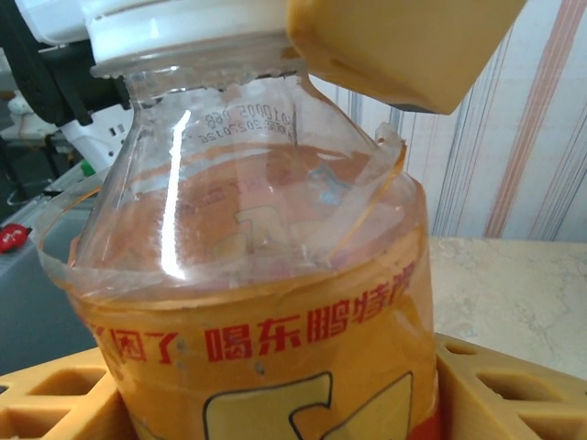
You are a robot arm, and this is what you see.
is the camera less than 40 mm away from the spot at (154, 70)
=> No.
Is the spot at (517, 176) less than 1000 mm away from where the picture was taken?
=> Yes.
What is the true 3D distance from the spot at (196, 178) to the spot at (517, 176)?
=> 753 mm.
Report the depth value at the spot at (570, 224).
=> 710 mm.
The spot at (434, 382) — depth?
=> 69 mm.
